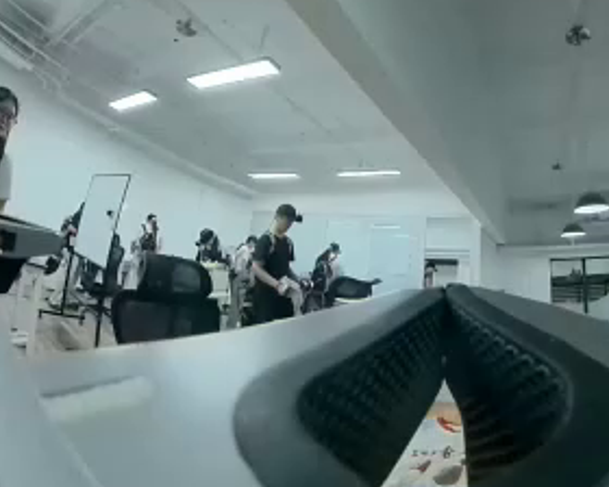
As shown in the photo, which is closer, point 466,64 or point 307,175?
point 466,64

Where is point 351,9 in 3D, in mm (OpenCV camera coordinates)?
(124, -915, 1114)

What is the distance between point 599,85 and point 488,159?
167.8cm

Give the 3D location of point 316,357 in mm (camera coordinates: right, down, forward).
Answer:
(2, 26, 79)

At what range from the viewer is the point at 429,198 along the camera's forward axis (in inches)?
221.75

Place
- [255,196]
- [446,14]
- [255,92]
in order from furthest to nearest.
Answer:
1. [255,196]
2. [255,92]
3. [446,14]

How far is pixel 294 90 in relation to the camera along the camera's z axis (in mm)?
4274

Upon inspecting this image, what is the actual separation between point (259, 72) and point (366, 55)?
5.983 feet

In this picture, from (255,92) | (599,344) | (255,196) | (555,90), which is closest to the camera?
(599,344)

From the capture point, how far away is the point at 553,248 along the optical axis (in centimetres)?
521.7

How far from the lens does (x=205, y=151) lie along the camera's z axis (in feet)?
21.90

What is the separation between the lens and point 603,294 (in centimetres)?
467.2

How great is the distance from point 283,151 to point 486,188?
4141mm

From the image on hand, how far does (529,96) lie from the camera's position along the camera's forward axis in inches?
117.60

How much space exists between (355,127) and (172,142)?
3432mm

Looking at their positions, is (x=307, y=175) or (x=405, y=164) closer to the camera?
(x=405, y=164)

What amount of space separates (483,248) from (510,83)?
3.15m

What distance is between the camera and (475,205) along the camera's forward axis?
143.26 inches

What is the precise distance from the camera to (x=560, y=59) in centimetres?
226.8

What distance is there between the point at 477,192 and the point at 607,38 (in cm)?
221.4

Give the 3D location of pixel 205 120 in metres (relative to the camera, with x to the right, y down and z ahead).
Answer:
(-1.871, -2.066, 5.988)

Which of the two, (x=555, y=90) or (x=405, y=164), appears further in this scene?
(x=405, y=164)

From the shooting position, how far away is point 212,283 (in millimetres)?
1580
